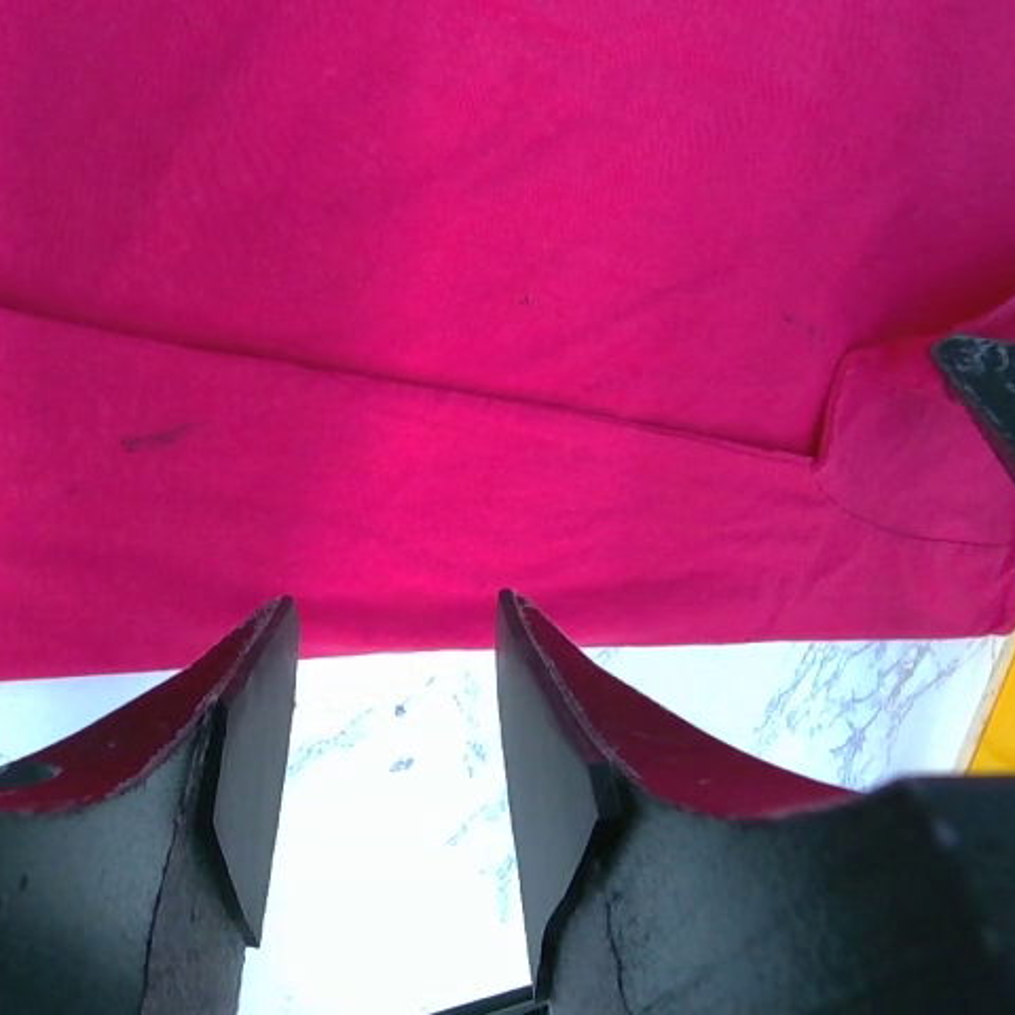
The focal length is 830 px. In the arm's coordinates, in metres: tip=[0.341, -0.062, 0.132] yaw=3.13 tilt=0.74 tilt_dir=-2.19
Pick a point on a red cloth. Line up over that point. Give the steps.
Red cloth: pixel (381, 311)
Where the gripper would land: (214, 473)
Gap right in the picture ≈ 0.056 m
Gap up in the picture ≈ 0.046 m
Picture right, in the arm's axes = (cos(yaw), sin(yaw)) = (cos(3.13), sin(3.13)) = (-1.000, 0.012)
Picture up, in the arm's axes = (-sin(yaw), cos(yaw)) = (-0.012, -1.000)
Move = gap right × picture right + gap up × picture up = 0.056 × (-1.000, 0.012) + 0.046 × (-0.012, -1.000) = (-0.057, -0.045) m
Goal = tip + move = (0.341, -0.062) + (-0.057, -0.045) = (0.284, -0.107) m
Length of the move = √((-0.057)² + (-0.045)²) = 0.073 m
Lined up already (within 0.02 m)? 0.073 ≥ 0.02, so no
